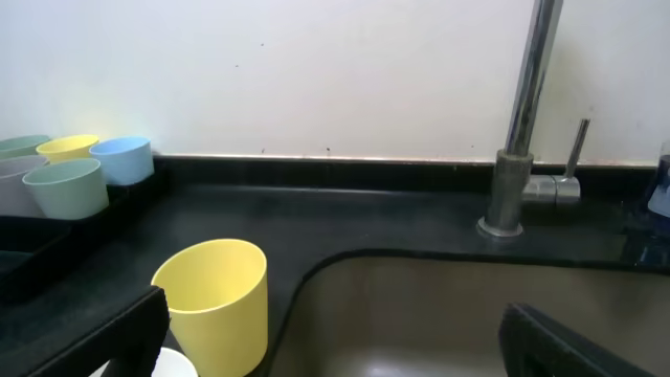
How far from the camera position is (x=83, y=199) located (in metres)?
0.393

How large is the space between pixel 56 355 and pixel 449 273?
1.141 feet

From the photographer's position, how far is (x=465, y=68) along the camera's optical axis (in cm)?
43.2

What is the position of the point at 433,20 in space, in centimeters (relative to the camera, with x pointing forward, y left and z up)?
(41.4, -12.2, 20.8)

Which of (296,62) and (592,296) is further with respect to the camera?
(296,62)

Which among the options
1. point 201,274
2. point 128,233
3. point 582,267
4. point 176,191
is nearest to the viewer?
point 201,274

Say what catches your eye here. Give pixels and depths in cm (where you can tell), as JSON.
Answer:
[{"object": "faucet", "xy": [523, 126], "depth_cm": 34.6}, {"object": "yellow cup", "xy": [215, 305]}]

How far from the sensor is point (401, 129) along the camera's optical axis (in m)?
0.476

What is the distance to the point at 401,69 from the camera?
442mm

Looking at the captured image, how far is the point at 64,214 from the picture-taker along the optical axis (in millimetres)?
389

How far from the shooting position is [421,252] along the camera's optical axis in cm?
36.8

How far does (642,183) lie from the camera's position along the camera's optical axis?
444 millimetres

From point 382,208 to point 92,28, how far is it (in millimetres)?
468

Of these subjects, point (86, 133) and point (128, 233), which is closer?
point (128, 233)

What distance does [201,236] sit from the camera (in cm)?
41.3

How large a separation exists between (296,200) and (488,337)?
28.4 cm

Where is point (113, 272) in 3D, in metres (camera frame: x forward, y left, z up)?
(0.360, 0.232, -0.086)

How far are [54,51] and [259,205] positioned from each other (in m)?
0.374
